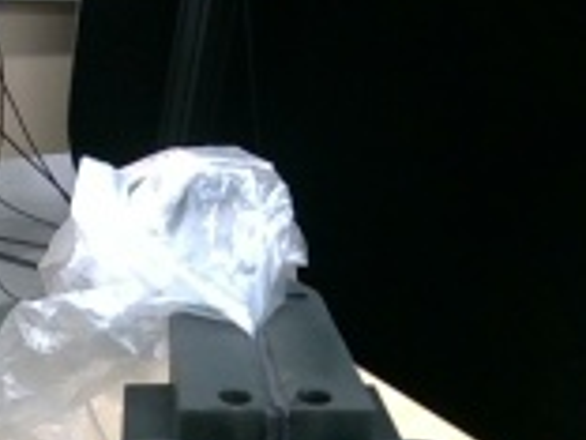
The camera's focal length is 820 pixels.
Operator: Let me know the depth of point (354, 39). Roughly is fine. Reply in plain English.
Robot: The camera sees point (354, 39) at a depth of 135cm.
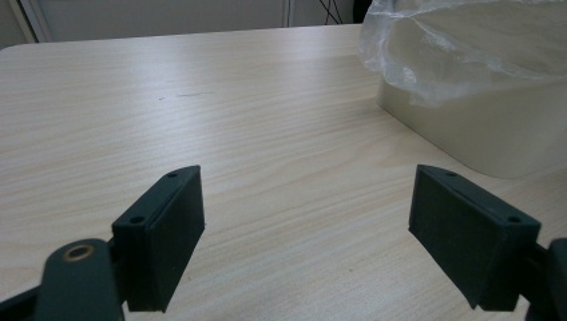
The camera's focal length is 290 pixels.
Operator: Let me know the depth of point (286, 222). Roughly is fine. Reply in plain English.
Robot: The camera sees point (286, 222) at a depth of 16cm.
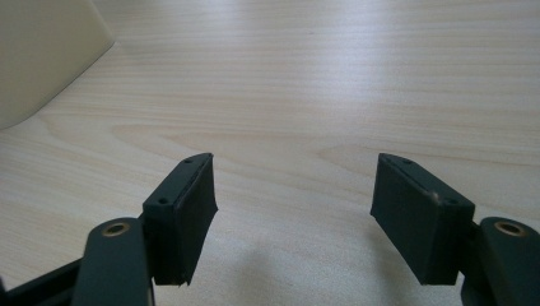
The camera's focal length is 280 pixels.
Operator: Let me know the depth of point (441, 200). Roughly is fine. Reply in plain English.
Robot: The camera sees point (441, 200) at a depth of 7cm.
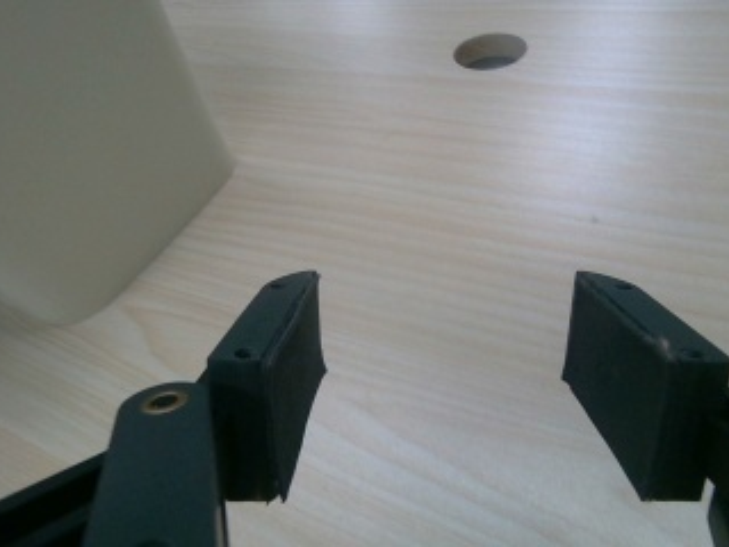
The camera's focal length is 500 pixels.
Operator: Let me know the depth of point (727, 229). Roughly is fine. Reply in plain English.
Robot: The camera sees point (727, 229) at a depth of 20cm.
